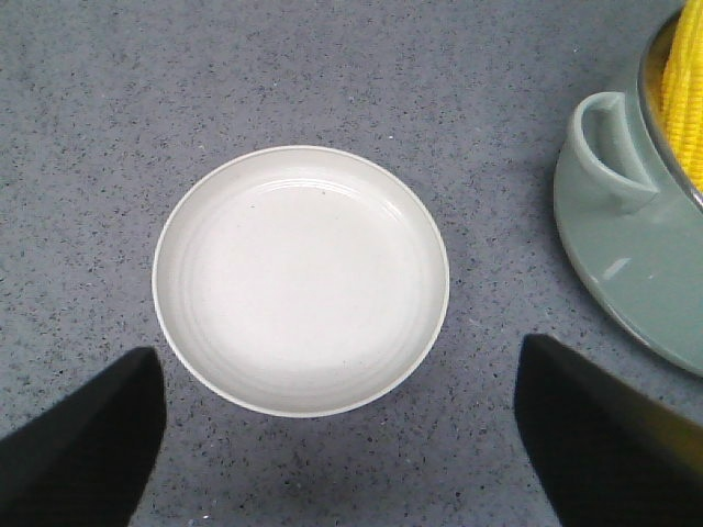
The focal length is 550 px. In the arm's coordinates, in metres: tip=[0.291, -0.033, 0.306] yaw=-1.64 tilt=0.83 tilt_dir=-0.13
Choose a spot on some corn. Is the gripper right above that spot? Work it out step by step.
Corn: pixel (682, 79)
Going straight down, the gripper lands at: (304, 457)
Error right in the picture: about 0.207 m
Error up in the picture: about 0.196 m
Picture right, in the arm's axes = (cos(yaw), sin(yaw)) = (cos(-1.64), sin(-1.64)) = (-0.069, -0.998)
Picture up, in the arm's axes = (-sin(yaw), cos(yaw)) = (0.998, -0.069)
Move = error right * picture right + error up * picture up = 0.207 * (-0.069, -0.998) + 0.196 * (0.998, -0.069) = (0.181, -0.220) m
New position = tip + move = (0.291, -0.033) + (0.181, -0.220) = (0.472, -0.253) m
Distance to move = sqrt(0.181^2 + (-0.220)^2) = 0.285 m
Lined up (within 0.02 m)? 0.285 >= 0.02, so no
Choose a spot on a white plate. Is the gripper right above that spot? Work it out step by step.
White plate: pixel (301, 280)
Going straight down, the gripper lands at: (304, 457)
Error right in the picture: about -0.006 m
Error up in the picture: about 0.112 m
Picture right, in the arm's axes = (cos(yaw), sin(yaw)) = (cos(-1.64), sin(-1.64)) = (-0.069, -0.998)
Picture up, in the arm's axes = (-sin(yaw), cos(yaw)) = (0.998, -0.069)
Move = error right * picture right + error up * picture up = -0.006 * (-0.069, -0.998) + 0.112 * (0.998, -0.069) = (0.112, -0.002) m
New position = tip + move = (0.291, -0.033) + (0.112, -0.002) = (0.403, -0.035) m
Distance to move = sqrt(0.112^2 + (-0.002)^2) = 0.112 m
Lined up (within 0.02 m)? 0.112 >= 0.02, so no
